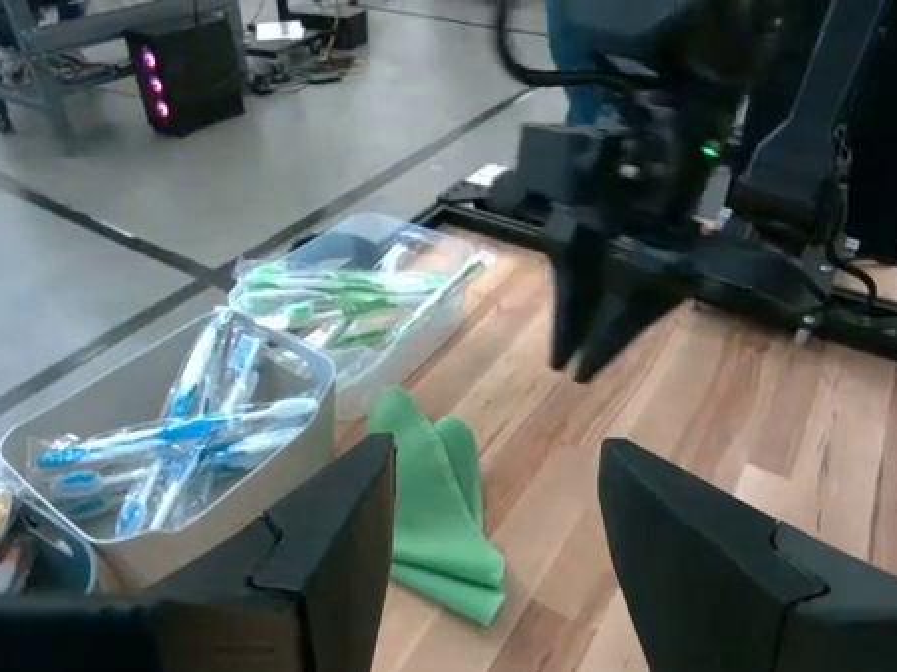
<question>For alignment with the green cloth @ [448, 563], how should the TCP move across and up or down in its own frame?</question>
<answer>You'd move 0.4 cm left and 20.9 cm down.</answer>
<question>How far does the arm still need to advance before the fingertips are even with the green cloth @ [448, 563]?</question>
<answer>Looks like 25.2 cm.</answer>
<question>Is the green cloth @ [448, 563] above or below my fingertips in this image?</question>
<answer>The green cloth @ [448, 563] appears below the fingertips in the image.</answer>
